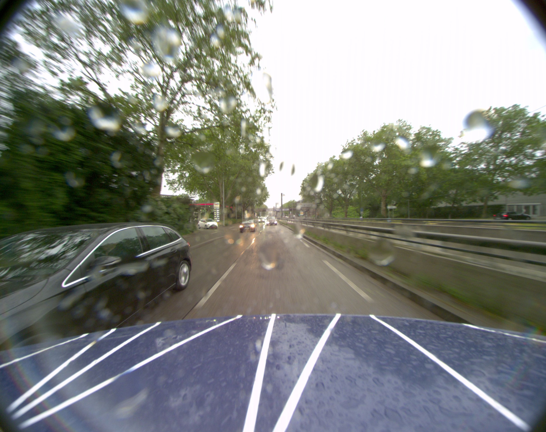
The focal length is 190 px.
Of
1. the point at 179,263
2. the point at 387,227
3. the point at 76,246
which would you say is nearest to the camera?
the point at 76,246

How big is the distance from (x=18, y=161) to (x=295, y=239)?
519 inches

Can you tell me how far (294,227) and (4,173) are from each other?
763 inches

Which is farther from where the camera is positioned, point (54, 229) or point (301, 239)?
point (301, 239)

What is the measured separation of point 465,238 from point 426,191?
4579 cm

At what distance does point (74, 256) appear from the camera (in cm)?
311

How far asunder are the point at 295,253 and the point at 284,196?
35.8 m

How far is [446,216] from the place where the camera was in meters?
45.9

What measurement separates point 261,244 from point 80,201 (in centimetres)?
1003

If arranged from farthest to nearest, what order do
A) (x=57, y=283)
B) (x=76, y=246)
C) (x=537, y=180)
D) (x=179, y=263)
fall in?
1. (x=537, y=180)
2. (x=179, y=263)
3. (x=76, y=246)
4. (x=57, y=283)

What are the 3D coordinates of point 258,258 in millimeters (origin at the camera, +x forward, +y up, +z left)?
(7771, -1618, 621)

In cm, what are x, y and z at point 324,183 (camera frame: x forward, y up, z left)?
(5747, 1033, -1518)

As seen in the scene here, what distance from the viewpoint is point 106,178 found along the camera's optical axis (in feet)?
36.3

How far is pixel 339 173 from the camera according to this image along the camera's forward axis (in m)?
42.2

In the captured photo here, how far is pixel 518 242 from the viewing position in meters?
8.25

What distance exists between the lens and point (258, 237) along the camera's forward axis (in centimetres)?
1532

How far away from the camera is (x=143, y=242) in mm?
3328

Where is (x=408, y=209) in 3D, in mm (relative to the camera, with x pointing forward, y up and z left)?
(45160, 2007, -31578)

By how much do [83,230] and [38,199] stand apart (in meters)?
2.18

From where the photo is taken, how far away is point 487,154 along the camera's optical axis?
31.7m

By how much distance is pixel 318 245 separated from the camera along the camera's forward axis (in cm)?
986

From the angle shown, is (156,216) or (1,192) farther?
(156,216)

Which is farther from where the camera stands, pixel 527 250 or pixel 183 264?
pixel 527 250
